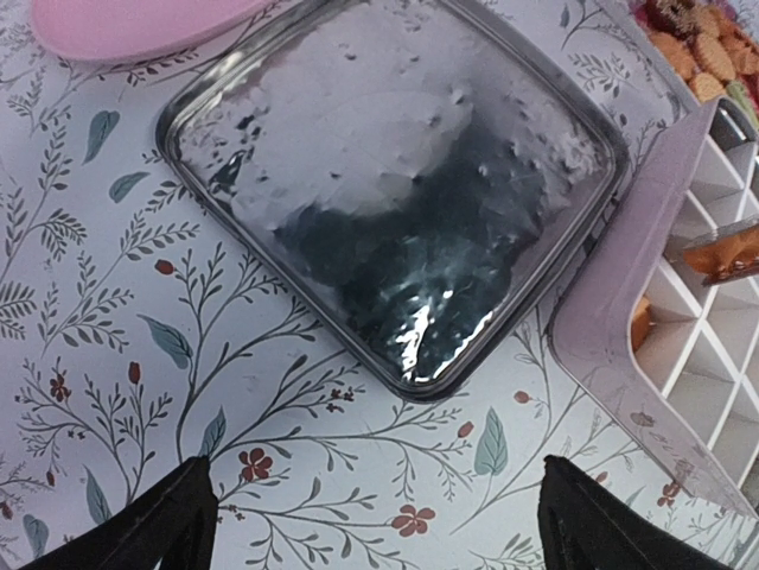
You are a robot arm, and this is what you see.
**Question:** How far is the tin lid at column 399, row 153 from the end of the gripper fingers?
**Answer:** 14.1 cm

**Question:** Figure out the distance from the fingertips to the pink plate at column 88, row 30.
**Answer:** 27.1 cm

